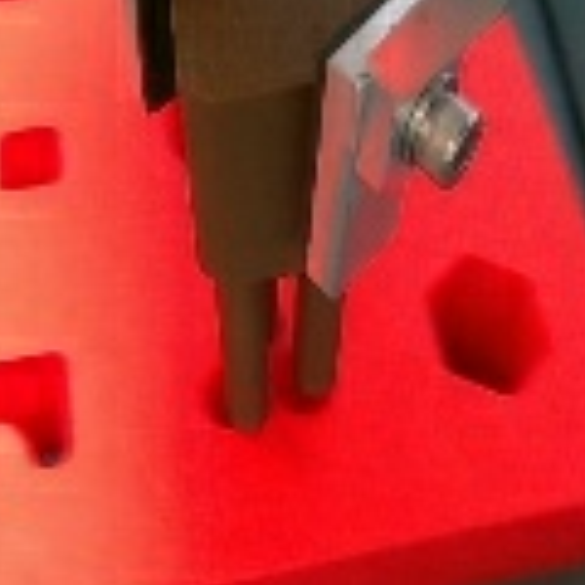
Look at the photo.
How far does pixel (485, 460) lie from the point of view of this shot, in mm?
Close to 211mm.
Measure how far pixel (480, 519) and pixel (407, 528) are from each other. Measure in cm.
They're about 2.0cm apart.
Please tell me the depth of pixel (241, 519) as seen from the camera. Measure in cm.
It's roughly 19.6cm from the lens.
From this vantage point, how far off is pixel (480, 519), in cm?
The camera is 20.3cm from pixel (480, 519).
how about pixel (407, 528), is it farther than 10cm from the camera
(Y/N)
Y
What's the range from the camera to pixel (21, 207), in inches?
9.0in.
